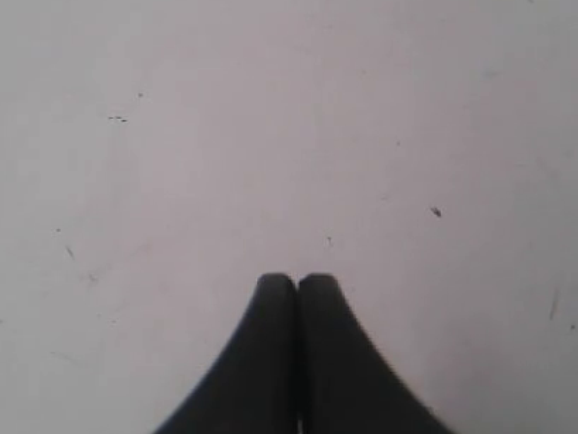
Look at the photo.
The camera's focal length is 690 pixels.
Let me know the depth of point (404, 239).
0.26 metres
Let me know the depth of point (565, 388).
0.22 metres
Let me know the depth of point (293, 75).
0.32 metres
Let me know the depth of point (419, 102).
0.30 metres
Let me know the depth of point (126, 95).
0.33 metres
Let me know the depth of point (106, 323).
0.26 metres
